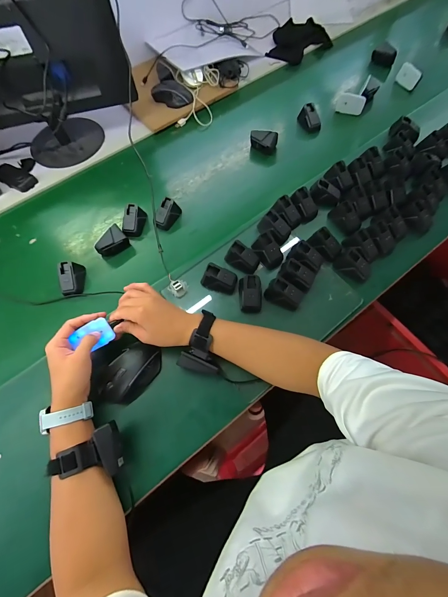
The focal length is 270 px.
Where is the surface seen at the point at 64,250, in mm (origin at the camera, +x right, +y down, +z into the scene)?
(-359, -109, 597)

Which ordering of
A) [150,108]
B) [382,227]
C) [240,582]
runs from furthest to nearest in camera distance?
[150,108], [382,227], [240,582]

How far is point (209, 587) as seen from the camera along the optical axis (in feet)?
1.11

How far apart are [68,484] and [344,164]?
2.547 feet

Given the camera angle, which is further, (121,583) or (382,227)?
(382,227)

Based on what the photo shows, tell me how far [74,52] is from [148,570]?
1058 mm

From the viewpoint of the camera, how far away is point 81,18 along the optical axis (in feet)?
1.70

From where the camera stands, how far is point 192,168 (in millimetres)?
698

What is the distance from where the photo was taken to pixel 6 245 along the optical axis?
597 millimetres

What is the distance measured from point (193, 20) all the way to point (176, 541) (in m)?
1.41

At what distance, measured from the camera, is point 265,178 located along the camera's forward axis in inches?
26.09

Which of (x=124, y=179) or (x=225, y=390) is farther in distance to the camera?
(x=124, y=179)

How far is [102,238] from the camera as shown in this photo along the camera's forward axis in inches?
21.73

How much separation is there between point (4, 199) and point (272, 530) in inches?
34.04

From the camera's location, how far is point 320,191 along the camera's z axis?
23.00 inches

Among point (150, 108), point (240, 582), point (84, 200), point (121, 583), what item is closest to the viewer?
point (240, 582)

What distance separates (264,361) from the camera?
1.485ft

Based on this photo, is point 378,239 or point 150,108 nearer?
point 378,239

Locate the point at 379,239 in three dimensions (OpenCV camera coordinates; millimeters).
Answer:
(318, -122, 545)

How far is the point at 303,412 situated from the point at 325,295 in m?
0.27

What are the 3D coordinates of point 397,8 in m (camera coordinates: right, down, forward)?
(0.602, -1.008, 0.924)

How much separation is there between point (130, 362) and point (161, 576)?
0.44 metres

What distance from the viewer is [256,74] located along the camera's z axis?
80.9cm
